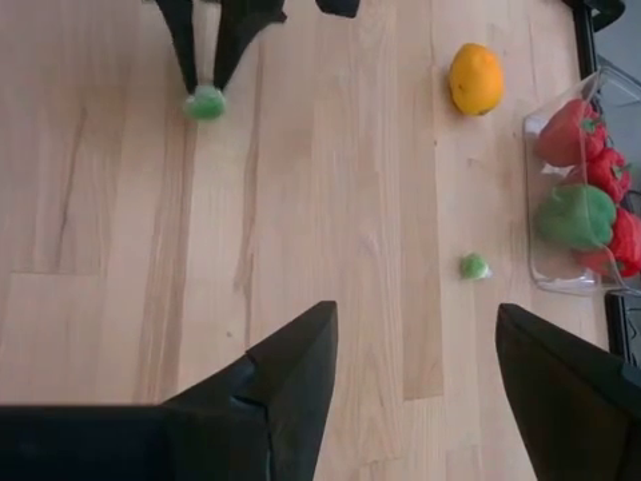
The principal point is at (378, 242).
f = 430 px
<question>If the gripper's fingertips are the origin and the axes are the camera's (x right, y down, z forward), what are the small pale-green leafy toy vegetable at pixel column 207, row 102's coordinates in mm?</question>
<answer>-136, -119, 198</answer>
